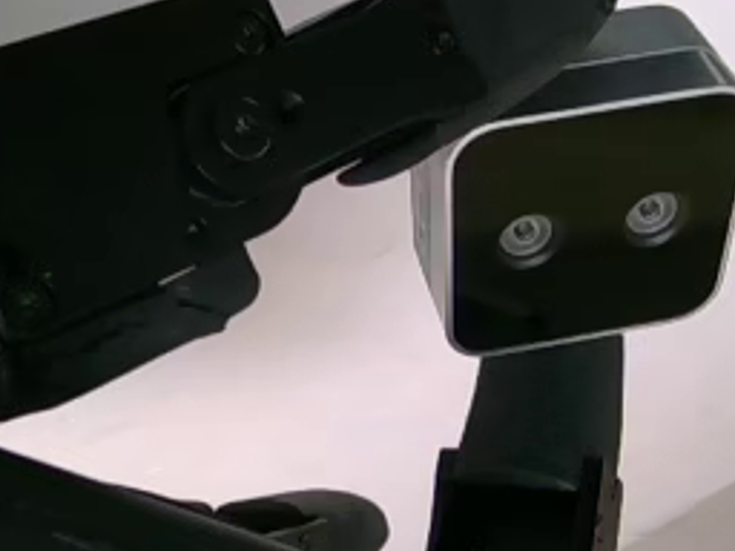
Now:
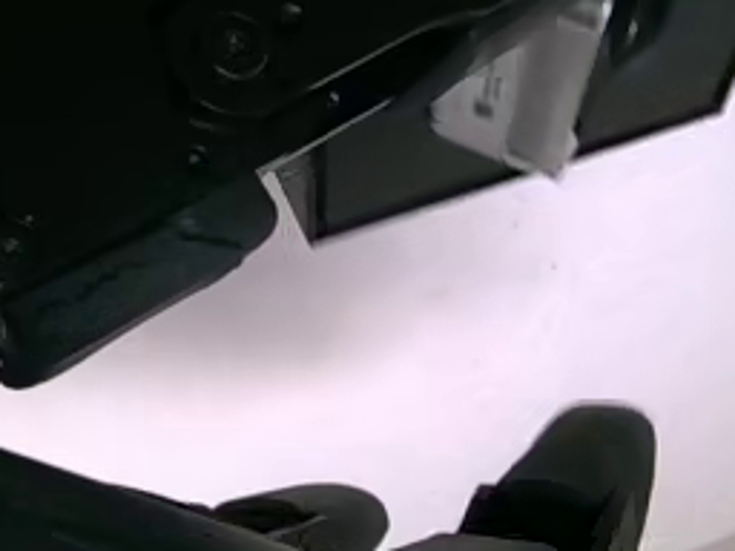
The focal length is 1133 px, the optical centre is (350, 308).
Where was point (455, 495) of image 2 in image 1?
hidden
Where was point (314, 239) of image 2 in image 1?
out of view
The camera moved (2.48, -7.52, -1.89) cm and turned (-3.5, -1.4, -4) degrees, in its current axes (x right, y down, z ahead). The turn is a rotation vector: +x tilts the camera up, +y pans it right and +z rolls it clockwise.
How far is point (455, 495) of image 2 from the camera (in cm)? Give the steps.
Match in image 1: hidden, so can't triangulate
Estimated depth ≈ 46.6 cm
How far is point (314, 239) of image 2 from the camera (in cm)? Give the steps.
Match in image 1: out of view, so can't triangulate
Estimated depth ≈ 20.0 cm
